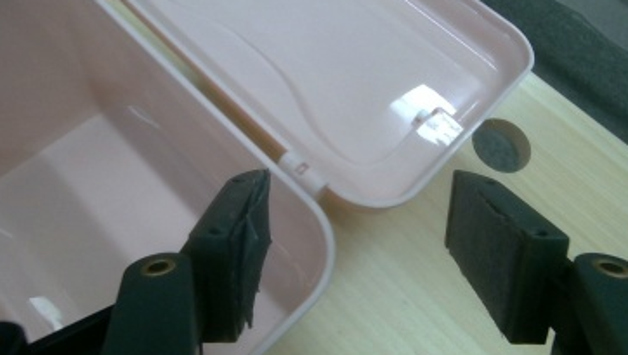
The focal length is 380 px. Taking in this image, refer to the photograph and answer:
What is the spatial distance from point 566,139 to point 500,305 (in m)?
0.303

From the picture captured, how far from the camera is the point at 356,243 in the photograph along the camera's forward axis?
0.268 m

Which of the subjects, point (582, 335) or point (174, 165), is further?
point (174, 165)

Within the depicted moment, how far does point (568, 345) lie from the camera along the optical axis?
6.4cm

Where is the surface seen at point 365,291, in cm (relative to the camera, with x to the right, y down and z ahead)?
(3.5, 7.8, 25.6)

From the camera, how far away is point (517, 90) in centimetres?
32.8

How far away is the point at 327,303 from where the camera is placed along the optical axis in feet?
0.826

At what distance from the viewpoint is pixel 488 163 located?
30.0 cm

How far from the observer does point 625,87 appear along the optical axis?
1127 mm

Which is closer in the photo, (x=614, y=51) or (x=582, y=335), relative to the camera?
(x=582, y=335)

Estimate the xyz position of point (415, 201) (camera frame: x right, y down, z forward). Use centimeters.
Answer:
(7.7, 1.8, 28.2)

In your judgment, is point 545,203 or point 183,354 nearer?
point 183,354

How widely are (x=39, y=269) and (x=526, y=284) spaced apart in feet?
0.933

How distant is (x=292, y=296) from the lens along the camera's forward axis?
248 millimetres

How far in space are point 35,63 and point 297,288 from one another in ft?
0.686

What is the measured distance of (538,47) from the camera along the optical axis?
1168 mm

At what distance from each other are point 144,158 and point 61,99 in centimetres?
6.4
